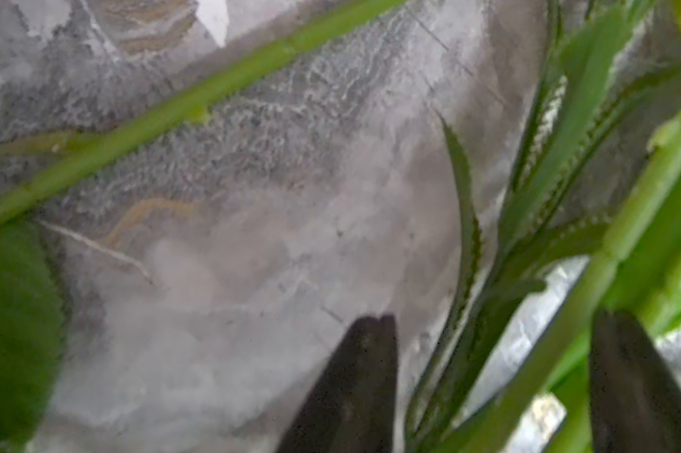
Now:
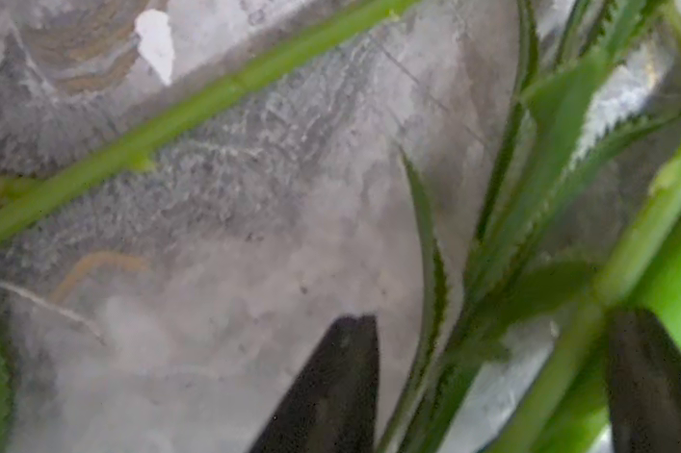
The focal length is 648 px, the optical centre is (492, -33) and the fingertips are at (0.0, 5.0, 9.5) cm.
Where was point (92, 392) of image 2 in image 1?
[140, 329]
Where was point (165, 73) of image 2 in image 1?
[219, 36]
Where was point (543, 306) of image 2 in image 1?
[565, 252]
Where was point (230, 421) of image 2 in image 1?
[268, 354]
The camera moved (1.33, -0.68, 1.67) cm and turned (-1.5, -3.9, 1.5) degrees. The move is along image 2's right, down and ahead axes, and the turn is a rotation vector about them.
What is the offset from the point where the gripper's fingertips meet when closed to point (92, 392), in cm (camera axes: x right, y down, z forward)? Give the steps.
Same point in image 1: (140, 329)
Lens distortion: small
Corrected for the turn = (140, 329) rotated by (1.5, 3.9, -1.5) degrees = (208, 304)
Shift in x = 208 - 92 = 116 px
Pixels from centre = 208 - 492 = -284 px
Depth = (focal length * move right - pixels from centre * move ahead) / shift = (648 * 1.33 - (-284) * 1.67) / 116 = (861.84 - (-474.28)) / 116 = 1336.12 / 116 = 11.5 cm
Right of the camera ~ -7.1 cm
Down from the camera ~ 7.0 cm
Offset = (right, down, depth) - fingertips = (-7.1, 7.0, 11.5) - (0.0, 5.0, 9.5) = (-7.1, 2.0, 2.0) cm
Would closing now pinch that exact spot? no
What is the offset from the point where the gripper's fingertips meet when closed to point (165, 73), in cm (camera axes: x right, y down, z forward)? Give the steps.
Same point in image 1: (219, 36)
Lens distortion: small
Corrected for the turn = (219, 36) rotated by (1.5, 3.9, -1.5) degrees = (272, 24)
Shift in x = 272 - 165 = 107 px
Pixels from centre = 272 - 492 = -220 px
Depth = (focal length * move right - pixels from centre * move ahead) / shift = (648 * 1.33 - (-220) * 1.67) / 107 = (861.84 - (-367.4)) / 107 = 1229.24 / 107 = 11.5 cm
Right of the camera = (x - centre x) * depth / focal length = (165 - 492) * 11.5 / 648 = -5.8 cm
Down from the camera = (y - centre y) * depth / focal length = (73 - (-33)) * 11.5 / 648 = 1.9 cm
Offset = (right, down, depth) - fingertips = (-5.8, 1.9, 11.5) - (0.0, 5.0, 9.5) = (-5.8, -3.1, 2.0) cm
Would closing now pinch that exact spot? no
